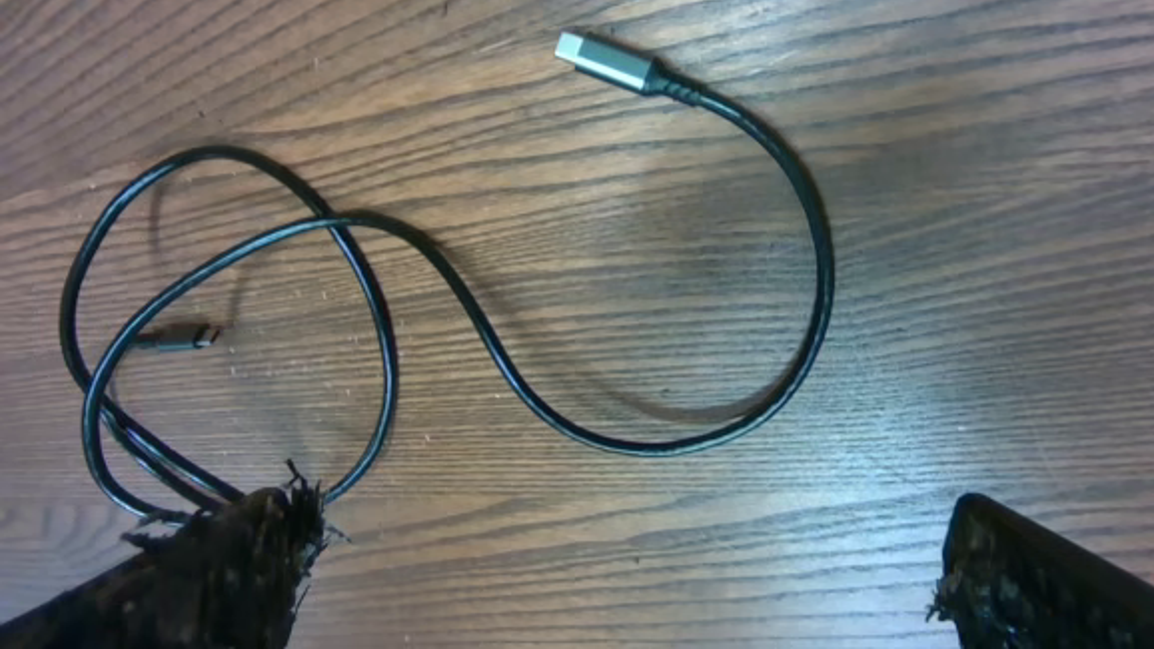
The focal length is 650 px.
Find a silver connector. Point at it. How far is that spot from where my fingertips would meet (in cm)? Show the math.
Where the fingertips would meet: pixel (631, 524), depth ~ 9.5 cm
Silver connector: pixel (601, 58), depth ~ 18.2 cm
Ahead = object depth - fingertip depth = 18.2 - 9.5 = 8.7 cm
Right of the fingertips ~ -0.9 cm
Down from the fingertips ~ -9.9 cm
Distance = sqrt(ahead**2 + right**2 + down**2) = sqrt(8.7**2 + (-0.9)**2 + (-9.9)**2) = 13.2 cm
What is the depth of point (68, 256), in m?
0.291
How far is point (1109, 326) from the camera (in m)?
0.174
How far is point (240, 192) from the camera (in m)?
0.248
